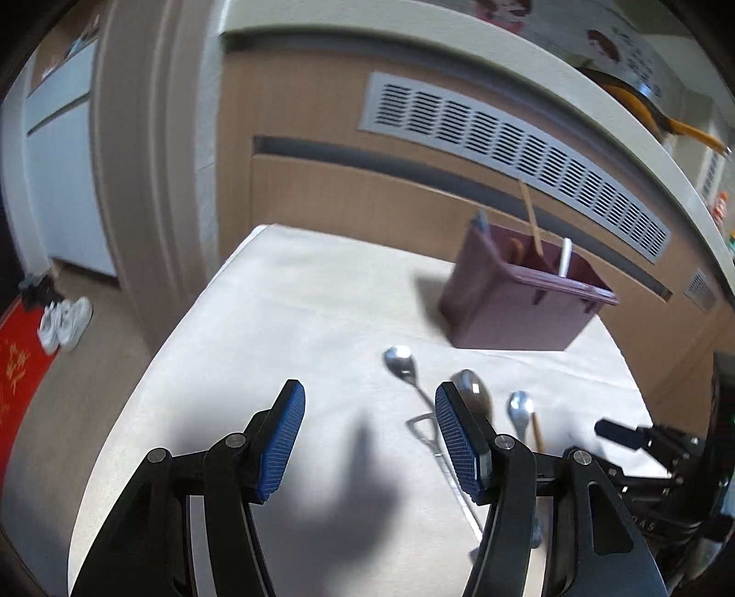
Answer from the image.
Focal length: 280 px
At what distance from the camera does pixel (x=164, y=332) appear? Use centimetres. 38.8
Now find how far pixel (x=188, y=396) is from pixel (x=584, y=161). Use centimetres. 50.8
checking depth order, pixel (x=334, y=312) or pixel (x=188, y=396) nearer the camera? pixel (x=188, y=396)
